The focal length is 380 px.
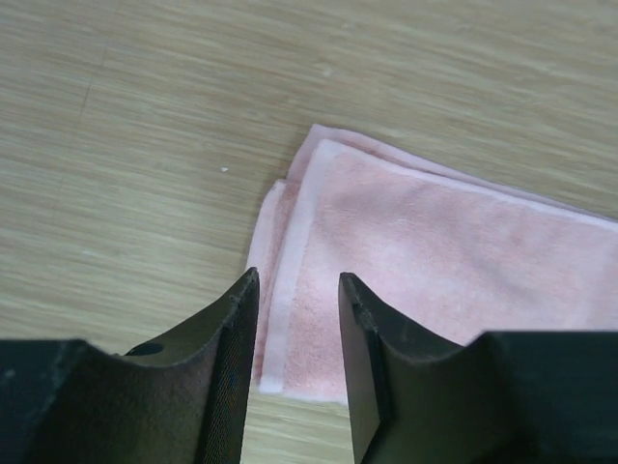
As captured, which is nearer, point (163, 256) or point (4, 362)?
point (4, 362)

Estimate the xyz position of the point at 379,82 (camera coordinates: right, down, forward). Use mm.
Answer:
(47, -104, 259)

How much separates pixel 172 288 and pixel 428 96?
0.229m

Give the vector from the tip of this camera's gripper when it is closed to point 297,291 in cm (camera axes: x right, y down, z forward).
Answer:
(-0.6, 2.4, 13.2)

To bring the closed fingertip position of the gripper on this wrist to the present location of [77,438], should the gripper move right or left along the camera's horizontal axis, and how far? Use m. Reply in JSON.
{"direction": "left", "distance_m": 0.019}

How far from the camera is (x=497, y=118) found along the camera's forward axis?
26.5 centimetres

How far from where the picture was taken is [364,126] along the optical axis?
0.864 feet

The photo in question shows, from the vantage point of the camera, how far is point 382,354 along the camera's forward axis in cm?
7.6

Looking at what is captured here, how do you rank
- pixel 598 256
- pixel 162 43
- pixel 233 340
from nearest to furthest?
pixel 233 340 → pixel 162 43 → pixel 598 256

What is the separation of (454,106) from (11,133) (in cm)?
30.7

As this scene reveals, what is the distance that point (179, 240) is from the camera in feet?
0.896

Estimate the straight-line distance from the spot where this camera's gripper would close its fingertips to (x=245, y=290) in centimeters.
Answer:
3.3

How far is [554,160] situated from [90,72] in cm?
33.0

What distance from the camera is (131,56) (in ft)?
0.826

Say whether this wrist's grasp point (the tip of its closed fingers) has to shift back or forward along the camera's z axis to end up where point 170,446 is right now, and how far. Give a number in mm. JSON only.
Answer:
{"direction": "back", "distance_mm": 91}

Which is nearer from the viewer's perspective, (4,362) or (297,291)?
(4,362)

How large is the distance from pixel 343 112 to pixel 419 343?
211 millimetres

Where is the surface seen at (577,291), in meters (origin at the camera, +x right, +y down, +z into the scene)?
(0.205, 0.044, 0.287)

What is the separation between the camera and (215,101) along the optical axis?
258mm

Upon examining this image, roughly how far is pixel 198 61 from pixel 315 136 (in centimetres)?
9.3

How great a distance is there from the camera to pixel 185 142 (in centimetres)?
26.2

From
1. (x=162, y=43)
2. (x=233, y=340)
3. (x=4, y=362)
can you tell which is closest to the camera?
(x=4, y=362)

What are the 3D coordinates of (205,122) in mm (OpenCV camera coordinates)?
(-72, -77, 260)

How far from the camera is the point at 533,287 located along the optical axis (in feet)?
0.938

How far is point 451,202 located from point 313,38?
5.86 inches

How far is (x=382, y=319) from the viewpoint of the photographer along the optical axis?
97mm
